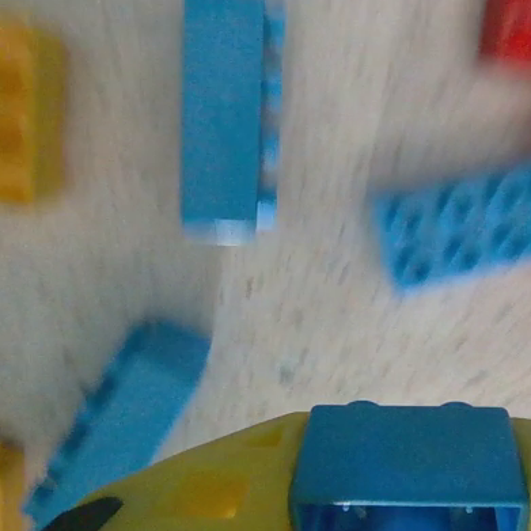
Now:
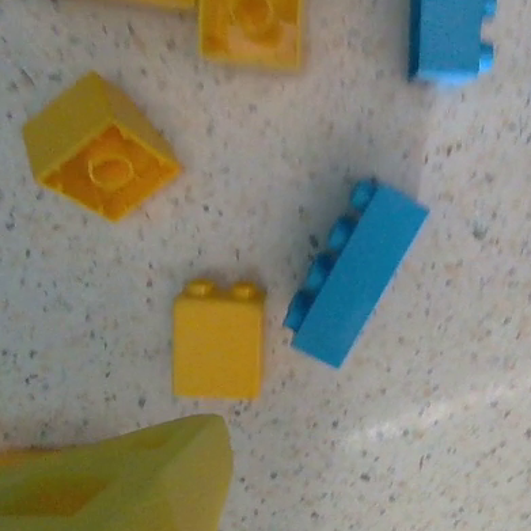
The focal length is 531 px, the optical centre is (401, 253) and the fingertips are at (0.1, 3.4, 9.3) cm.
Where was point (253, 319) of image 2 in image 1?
out of view
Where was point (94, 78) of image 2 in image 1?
out of view
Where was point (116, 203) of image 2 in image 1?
out of view
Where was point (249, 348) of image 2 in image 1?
out of view
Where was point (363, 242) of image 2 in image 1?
[119, 418]
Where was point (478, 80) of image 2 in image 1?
[280, 213]
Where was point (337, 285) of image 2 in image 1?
[84, 471]
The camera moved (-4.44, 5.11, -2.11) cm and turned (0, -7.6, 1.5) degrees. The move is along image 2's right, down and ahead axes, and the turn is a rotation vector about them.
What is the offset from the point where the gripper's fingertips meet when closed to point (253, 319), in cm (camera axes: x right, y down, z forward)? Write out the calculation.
Match in image 1: out of view, so can't triangulate
Estimated depth ≈ 19.1 cm
Right of the camera = (x − centre x) × depth ÷ focal length = (253 − 401) × 19.1 ÷ 531 = -5.3 cm
Down from the camera = (y − centre y) × depth ÷ focal length = (319 − 253) × 19.1 ÷ 531 = 2.4 cm
From the fingertips = (right, down, depth) − fingertips = (-5.3, 2.4, 19.1) − (0.1, 3.4, 9.3) = (-5.4, -1.0, 9.8) cm
Is that point where the fingertips would close? no
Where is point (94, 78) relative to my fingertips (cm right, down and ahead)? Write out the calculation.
Match in image 1: out of view, so can't triangulate
Estimated depth ≈ 17.1 cm
Right of the camera = (x − centre x) × depth ÷ focal length = (94 − 401) × 17.1 ÷ 531 = -9.9 cm
Down from the camera = (y − centre y) × depth ÷ focal length = (78 − 253) × 17.1 ÷ 531 = -5.6 cm
From the fingertips = (right, down, depth) − fingertips = (-9.9, -5.6, 17.1) − (0.1, 3.4, 9.3) = (-10.0, -9.0, 7.8) cm
Is that point where the fingertips would close? no
